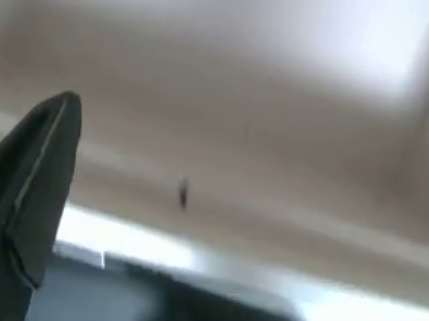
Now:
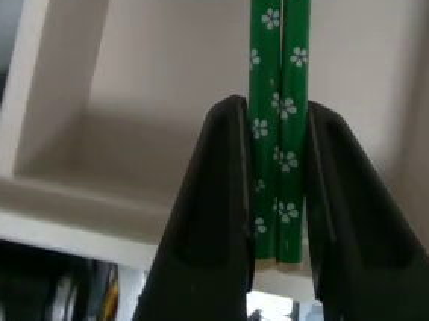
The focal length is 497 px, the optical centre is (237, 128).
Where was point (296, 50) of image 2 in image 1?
moved
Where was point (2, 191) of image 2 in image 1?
out of view
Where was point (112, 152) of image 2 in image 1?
[68, 52]
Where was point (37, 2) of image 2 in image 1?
out of view
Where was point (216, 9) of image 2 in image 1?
out of view
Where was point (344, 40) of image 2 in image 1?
out of view
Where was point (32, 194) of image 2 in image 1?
out of view
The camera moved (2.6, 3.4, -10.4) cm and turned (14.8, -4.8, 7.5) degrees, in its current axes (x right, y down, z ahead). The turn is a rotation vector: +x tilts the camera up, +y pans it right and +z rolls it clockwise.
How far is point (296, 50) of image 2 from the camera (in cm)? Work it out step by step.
Same point in image 1: it moved, so can't triangulate
Estimated depth: about 12.0 cm
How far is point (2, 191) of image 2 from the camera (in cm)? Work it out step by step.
Same point in image 1: out of view, so can't triangulate
Estimated depth: about 35.8 cm
